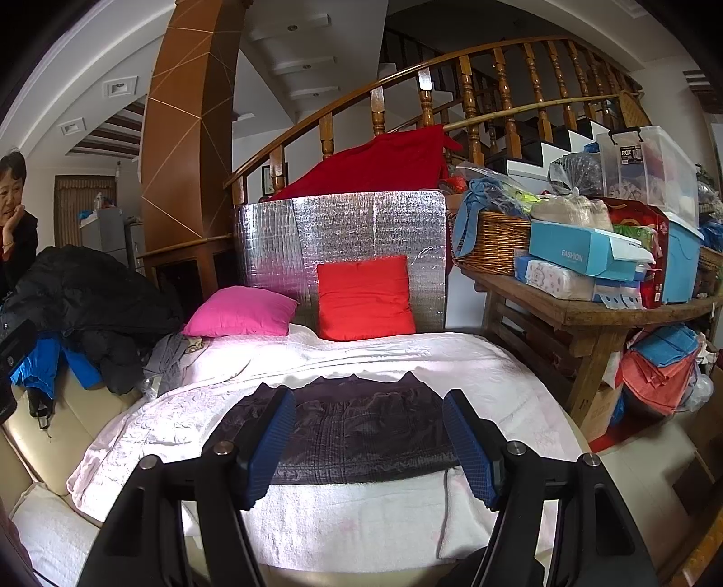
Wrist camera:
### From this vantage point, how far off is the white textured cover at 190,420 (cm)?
It's 58.2 cm away.

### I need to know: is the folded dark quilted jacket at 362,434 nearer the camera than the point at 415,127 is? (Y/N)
Y

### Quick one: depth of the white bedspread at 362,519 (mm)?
Roughly 357 mm.

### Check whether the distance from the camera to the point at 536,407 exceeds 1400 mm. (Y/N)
N

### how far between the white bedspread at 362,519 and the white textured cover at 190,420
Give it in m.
Best guess: 0.507 m.

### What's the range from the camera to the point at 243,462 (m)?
That's 0.072 m.

